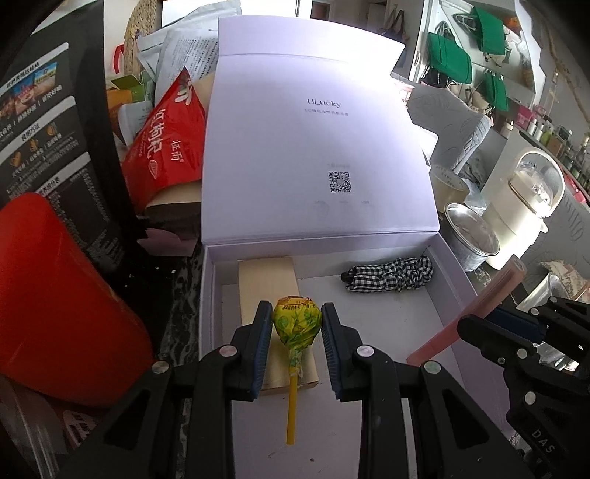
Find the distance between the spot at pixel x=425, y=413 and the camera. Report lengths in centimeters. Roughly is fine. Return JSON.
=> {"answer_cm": 5}
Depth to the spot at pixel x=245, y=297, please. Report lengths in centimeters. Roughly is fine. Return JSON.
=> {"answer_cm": 15}
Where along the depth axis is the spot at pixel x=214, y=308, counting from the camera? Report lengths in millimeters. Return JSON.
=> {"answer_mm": 149}
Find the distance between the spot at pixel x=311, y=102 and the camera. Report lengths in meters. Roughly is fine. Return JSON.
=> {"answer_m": 0.18}
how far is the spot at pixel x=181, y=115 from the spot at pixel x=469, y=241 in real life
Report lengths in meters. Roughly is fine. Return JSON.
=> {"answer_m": 0.40}
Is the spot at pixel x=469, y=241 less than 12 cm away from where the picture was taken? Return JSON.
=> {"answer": false}
